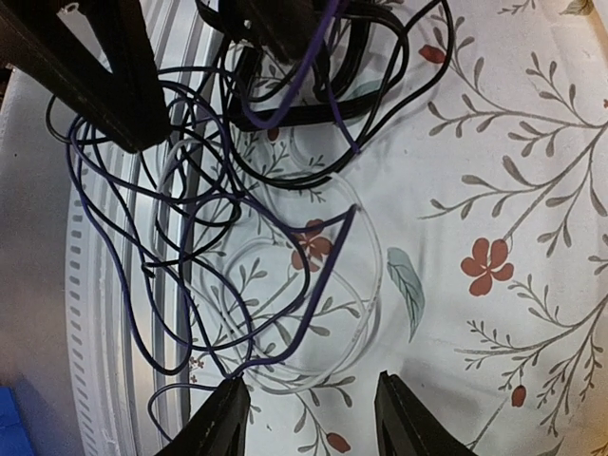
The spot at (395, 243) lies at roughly 106 millimetres from the camera.
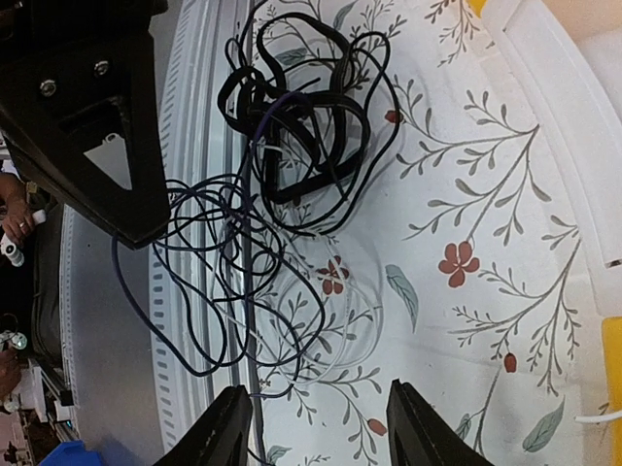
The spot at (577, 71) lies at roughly 70 millimetres from the camera.
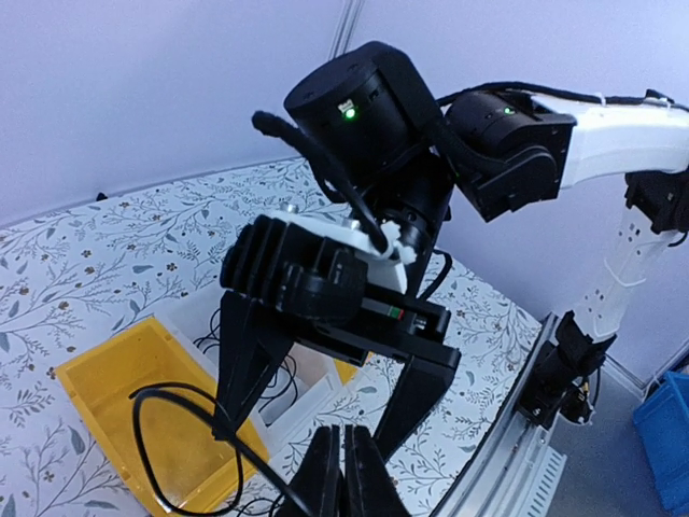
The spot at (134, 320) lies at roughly 411 millimetres from the camera.
